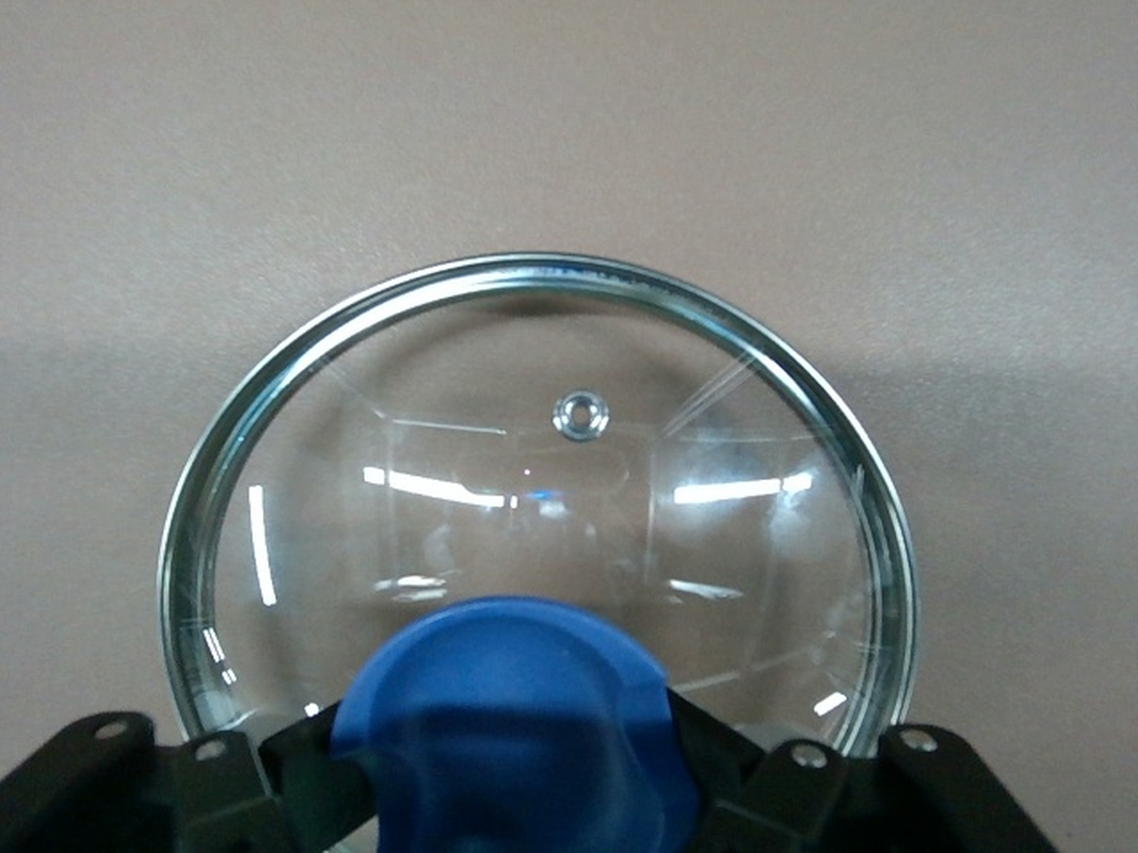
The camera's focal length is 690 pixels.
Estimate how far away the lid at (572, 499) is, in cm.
17.2
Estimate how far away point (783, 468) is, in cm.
18.3
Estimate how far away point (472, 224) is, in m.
0.18
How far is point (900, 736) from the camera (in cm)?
10.3
